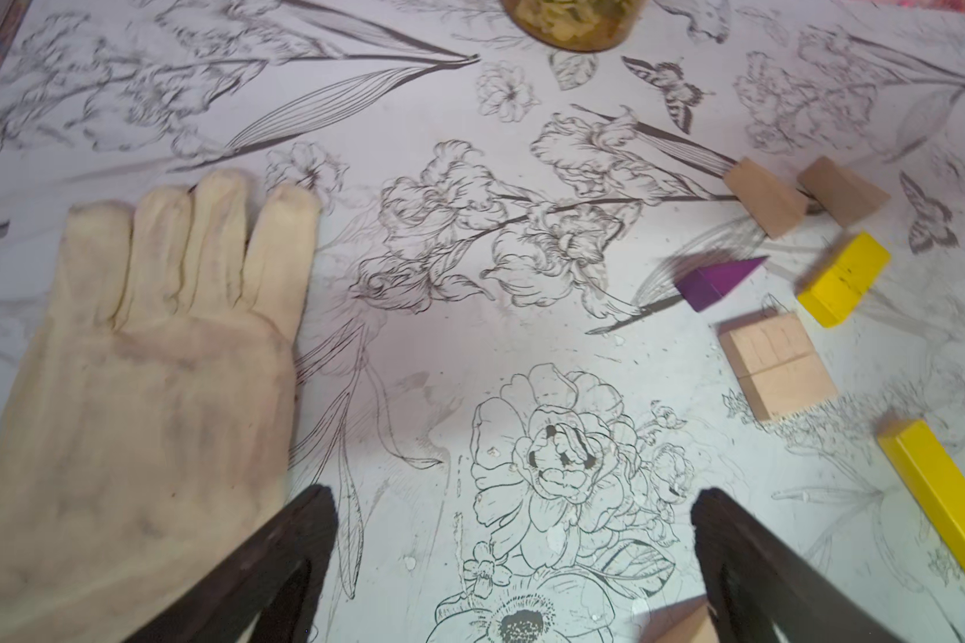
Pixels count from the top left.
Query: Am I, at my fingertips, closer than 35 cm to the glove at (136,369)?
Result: Yes
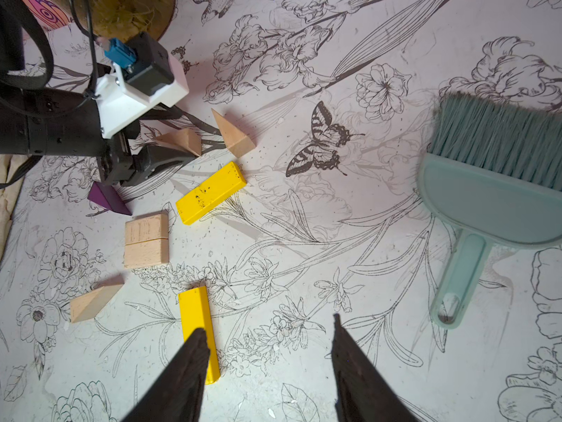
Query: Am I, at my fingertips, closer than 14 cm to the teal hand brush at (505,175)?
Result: No
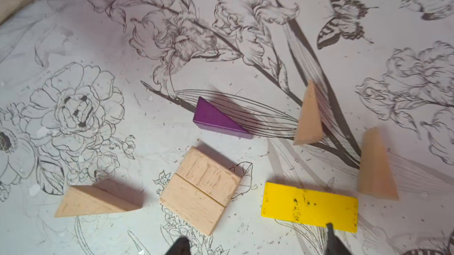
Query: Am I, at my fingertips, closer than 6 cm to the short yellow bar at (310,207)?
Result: No
